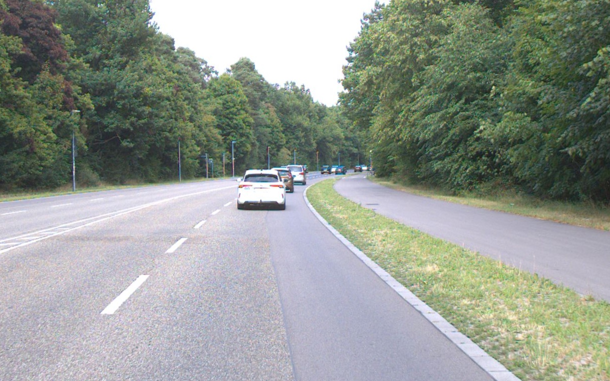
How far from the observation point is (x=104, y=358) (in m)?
6.41

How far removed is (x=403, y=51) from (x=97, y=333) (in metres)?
41.0

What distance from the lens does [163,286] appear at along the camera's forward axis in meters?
10.1

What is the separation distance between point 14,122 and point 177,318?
40366mm

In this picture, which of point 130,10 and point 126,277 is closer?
point 126,277

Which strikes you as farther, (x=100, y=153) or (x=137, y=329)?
(x=100, y=153)

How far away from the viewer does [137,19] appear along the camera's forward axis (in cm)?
6621

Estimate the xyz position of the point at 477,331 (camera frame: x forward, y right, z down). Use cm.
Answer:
(763, 159, 125)

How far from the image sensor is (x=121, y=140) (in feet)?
238

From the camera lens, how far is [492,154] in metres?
39.3

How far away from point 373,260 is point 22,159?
124 feet

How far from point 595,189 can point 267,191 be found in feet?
35.4

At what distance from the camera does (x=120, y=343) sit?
6.89m

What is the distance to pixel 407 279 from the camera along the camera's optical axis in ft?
36.4

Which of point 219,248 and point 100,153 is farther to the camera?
point 100,153

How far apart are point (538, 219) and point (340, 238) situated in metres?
6.91

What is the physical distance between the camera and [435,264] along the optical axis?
12494 mm

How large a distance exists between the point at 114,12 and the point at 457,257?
5987 cm

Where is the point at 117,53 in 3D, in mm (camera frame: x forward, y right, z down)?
(67081, -15788, -10966)

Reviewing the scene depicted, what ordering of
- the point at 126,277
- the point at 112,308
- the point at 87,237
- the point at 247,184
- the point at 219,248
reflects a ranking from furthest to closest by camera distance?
the point at 247,184 → the point at 87,237 → the point at 219,248 → the point at 126,277 → the point at 112,308

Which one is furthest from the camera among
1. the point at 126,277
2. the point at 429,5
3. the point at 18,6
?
the point at 18,6

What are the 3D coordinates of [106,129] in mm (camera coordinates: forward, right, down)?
(72429, -18008, -5303)

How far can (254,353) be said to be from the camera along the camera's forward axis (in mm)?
6631
